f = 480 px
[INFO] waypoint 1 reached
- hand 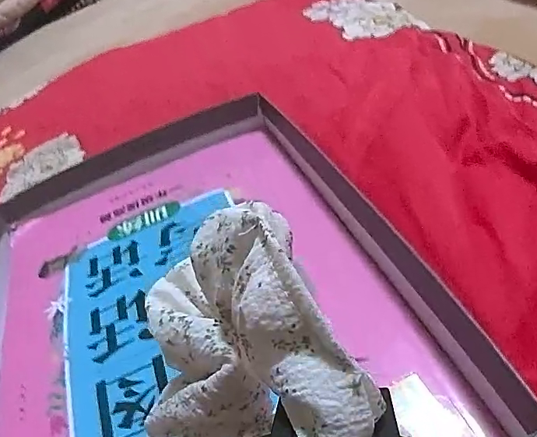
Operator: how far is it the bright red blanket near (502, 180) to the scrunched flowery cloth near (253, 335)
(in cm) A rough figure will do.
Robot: 20
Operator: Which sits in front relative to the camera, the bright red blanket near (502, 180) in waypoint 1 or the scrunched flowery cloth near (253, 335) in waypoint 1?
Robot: scrunched flowery cloth
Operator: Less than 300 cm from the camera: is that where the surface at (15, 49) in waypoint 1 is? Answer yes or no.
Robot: Yes
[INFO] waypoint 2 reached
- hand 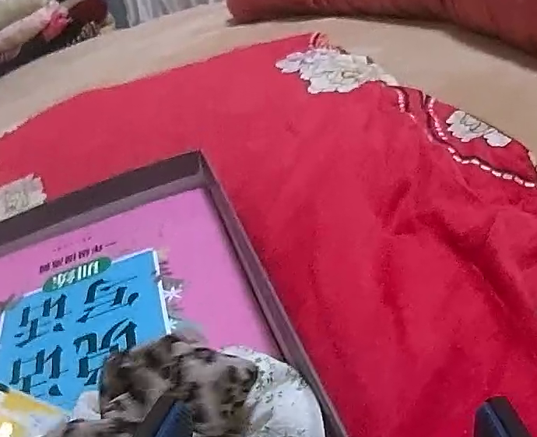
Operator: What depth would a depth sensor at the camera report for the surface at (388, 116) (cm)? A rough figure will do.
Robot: 39
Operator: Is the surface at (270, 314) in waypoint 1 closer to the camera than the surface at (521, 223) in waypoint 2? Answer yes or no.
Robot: Yes
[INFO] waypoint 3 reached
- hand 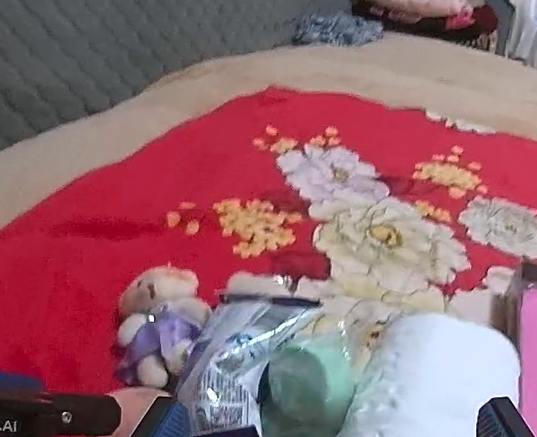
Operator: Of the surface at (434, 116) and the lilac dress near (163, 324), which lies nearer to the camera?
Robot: lilac dress near (163, 324)
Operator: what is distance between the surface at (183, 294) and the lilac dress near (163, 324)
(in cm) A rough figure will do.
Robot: 4
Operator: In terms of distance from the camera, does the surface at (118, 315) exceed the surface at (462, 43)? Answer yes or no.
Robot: No
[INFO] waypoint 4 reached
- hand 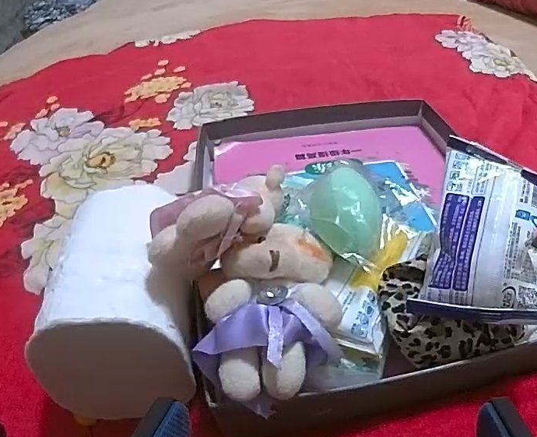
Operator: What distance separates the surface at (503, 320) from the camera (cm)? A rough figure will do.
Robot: 21
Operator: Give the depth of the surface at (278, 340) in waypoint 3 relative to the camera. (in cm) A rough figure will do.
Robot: 23
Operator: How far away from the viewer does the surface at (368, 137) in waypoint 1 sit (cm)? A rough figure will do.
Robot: 30
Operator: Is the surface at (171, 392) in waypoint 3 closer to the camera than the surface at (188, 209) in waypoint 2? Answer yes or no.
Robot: Yes
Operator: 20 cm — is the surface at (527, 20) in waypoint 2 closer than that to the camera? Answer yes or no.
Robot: No
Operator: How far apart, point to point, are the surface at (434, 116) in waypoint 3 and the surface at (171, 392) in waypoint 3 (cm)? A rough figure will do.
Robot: 65
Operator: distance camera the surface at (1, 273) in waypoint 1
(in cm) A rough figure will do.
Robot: 29
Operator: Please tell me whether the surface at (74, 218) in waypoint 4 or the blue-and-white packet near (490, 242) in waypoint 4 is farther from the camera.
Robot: surface at (74, 218) in waypoint 4
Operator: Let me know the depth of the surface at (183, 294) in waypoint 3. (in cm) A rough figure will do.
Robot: 33
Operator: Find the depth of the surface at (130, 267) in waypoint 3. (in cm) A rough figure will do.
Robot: 39
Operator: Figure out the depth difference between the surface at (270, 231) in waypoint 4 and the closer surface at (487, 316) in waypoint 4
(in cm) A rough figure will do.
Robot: 5
